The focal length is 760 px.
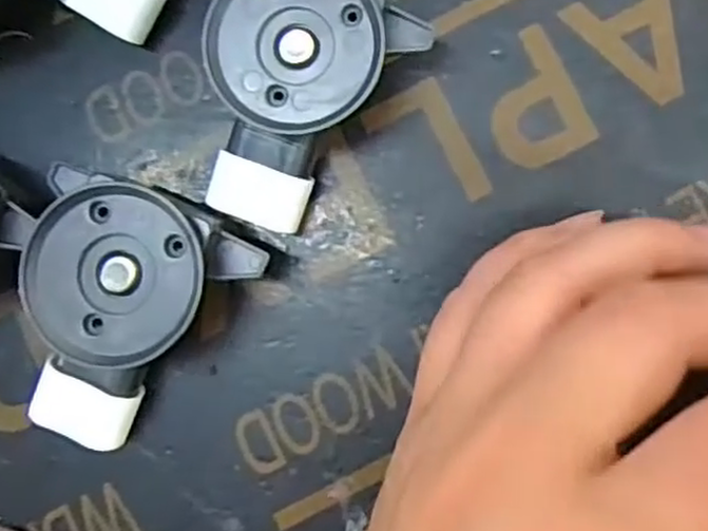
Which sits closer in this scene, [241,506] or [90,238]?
[90,238]

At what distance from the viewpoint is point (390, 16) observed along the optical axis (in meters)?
0.186

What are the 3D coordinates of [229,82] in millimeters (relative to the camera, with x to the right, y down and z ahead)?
(-29, -44, 181)

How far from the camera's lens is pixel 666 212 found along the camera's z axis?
0.196 metres

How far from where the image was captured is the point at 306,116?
0.593 feet

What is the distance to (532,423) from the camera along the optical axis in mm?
134

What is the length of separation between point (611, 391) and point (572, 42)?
107mm

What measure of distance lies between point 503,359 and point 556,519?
0.032m

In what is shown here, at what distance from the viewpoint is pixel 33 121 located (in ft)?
0.721

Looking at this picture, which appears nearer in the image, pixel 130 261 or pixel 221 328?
pixel 130 261

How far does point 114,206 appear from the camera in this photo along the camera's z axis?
0.605 feet

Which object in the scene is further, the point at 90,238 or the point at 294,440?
the point at 294,440

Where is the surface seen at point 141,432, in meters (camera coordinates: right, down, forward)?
(-0.055, 0.043, 0.211)

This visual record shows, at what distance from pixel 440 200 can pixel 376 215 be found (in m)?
0.018

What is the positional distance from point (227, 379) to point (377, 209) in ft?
0.196

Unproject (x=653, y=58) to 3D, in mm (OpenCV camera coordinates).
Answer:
(81, -56, 195)

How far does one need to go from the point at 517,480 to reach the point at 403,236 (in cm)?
8.6

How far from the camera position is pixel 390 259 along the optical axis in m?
0.204

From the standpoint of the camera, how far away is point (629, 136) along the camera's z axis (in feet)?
0.646

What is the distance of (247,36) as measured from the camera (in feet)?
0.596
